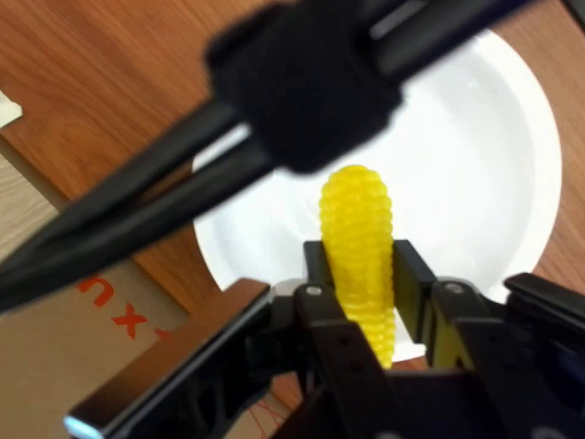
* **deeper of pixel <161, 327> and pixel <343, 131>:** pixel <161, 327>
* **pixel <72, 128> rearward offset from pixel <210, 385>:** 0.219 metres
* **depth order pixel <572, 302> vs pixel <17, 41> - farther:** pixel <17, 41>
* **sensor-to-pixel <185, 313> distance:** 0.358 metres
